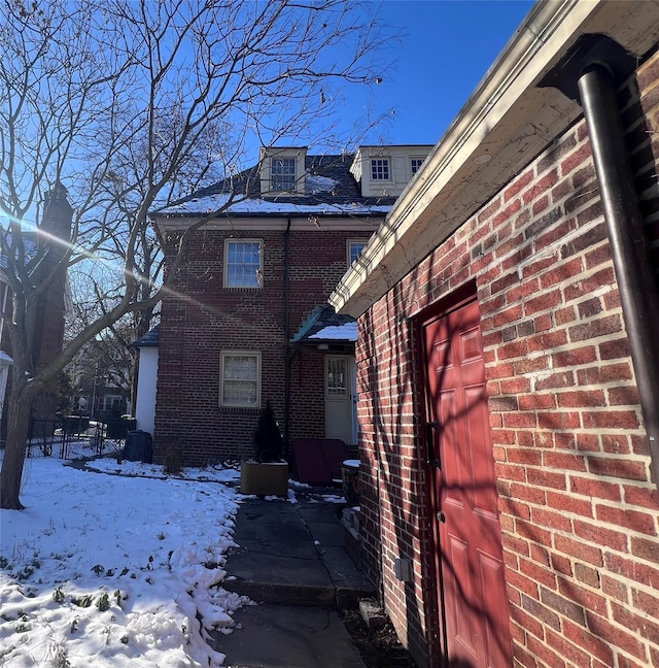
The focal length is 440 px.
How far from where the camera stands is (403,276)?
3.63 metres

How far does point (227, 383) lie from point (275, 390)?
1334mm

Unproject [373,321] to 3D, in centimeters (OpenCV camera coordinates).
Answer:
(45, -13, 451)

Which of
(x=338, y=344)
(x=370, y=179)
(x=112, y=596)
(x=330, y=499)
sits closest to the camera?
(x=112, y=596)

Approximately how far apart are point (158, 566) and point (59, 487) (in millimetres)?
3745

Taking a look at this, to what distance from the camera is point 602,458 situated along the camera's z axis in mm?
1479

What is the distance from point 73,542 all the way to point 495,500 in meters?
4.32

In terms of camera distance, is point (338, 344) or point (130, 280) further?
point (338, 344)

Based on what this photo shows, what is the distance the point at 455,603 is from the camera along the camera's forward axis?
2.84 metres

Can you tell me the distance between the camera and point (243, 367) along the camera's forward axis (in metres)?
11.8

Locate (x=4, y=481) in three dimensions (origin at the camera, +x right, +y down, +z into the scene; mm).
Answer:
(-3880, 1765, 5211)

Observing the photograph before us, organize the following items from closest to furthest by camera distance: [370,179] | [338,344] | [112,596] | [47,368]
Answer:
[112,596] → [47,368] → [338,344] → [370,179]

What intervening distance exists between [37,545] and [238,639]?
236 cm

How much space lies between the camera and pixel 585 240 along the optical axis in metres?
1.57

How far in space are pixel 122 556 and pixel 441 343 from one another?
3.78 metres

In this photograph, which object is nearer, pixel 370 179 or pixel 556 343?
pixel 556 343

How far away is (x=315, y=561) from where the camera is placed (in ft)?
16.1

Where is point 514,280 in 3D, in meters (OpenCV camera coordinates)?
(0.85, -0.24, 2.01)

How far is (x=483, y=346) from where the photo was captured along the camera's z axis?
2301 millimetres

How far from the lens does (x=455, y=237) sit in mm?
2656

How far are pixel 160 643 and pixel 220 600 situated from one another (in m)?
1.09

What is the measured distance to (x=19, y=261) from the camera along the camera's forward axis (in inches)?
238

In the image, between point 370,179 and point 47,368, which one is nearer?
point 47,368
